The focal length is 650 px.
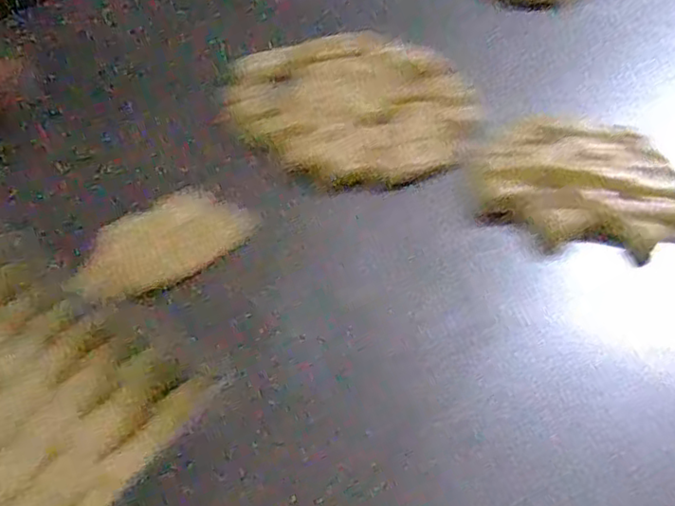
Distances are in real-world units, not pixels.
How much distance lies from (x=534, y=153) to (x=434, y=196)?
0.141m

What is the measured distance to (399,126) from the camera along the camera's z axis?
0.833 metres

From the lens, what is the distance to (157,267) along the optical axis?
0.641m

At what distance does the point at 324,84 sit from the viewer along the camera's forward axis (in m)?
0.880

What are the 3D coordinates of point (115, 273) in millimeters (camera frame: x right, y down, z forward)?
(-217, 20, 629)

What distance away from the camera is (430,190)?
2.524 feet

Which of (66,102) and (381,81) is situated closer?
(66,102)

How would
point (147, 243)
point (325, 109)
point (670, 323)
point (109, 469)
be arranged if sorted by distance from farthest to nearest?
1. point (325, 109)
2. point (670, 323)
3. point (147, 243)
4. point (109, 469)

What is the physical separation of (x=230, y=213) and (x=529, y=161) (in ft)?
1.199

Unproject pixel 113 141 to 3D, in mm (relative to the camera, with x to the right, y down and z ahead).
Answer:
(-253, -126, 727)

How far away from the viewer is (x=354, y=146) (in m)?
0.815

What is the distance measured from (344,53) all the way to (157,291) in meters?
0.470

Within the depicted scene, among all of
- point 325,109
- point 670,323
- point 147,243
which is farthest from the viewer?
point 325,109

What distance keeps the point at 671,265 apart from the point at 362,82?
17.82 inches

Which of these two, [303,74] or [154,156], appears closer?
[154,156]

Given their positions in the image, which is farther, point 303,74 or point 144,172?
point 303,74

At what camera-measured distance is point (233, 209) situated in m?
0.725

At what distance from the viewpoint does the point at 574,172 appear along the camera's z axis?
76.6cm

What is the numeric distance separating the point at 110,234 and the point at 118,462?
23.6cm

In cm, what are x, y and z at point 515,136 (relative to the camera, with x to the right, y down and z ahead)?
(22.7, -14.8, 82.5)

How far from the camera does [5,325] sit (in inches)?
23.67

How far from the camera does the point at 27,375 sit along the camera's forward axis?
575mm

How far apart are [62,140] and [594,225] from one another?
604mm
